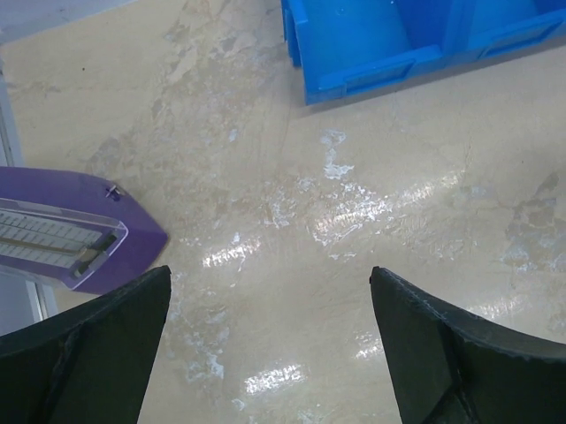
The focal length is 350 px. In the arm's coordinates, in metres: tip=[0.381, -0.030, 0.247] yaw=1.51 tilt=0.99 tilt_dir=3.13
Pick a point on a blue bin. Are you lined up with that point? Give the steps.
Blue bin: at (352, 46)
Spot straight below the gripper: (293, 268)
Offset right in the image ≈ 0.069 m
Offset up in the image ≈ 0.255 m
Image right, in the arm's axes = (cos(yaw), sin(yaw)) = (cos(1.51), sin(1.51)) = (0.061, 0.998)
Image up, in the arm's axes = (-sin(yaw), cos(yaw)) = (-0.998, 0.061)
Move = offset right · image right + offset up · image up = 0.069 · (0.061, 0.998) + 0.255 · (-0.998, 0.061) = (-0.250, 0.084) m
New position = tip + move = (0.381, -0.030) + (-0.250, 0.084) = (0.131, 0.054) m
Length of the move = √((-0.250)² + 0.084²) = 0.264 m
Lined up (within 0.02 m)? 0.264 ≥ 0.02, so no
